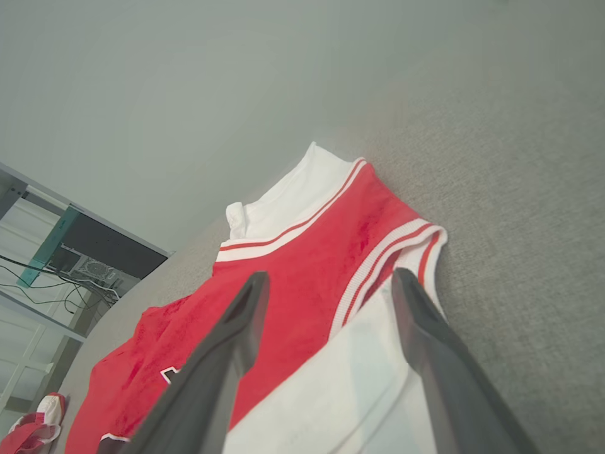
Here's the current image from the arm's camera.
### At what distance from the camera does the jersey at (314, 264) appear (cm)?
18.3

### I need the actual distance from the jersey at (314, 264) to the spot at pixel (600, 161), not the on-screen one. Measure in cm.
14.0

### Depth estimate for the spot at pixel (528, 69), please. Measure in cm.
17.4

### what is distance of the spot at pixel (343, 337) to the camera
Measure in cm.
12.5

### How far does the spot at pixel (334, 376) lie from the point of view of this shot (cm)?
11.5

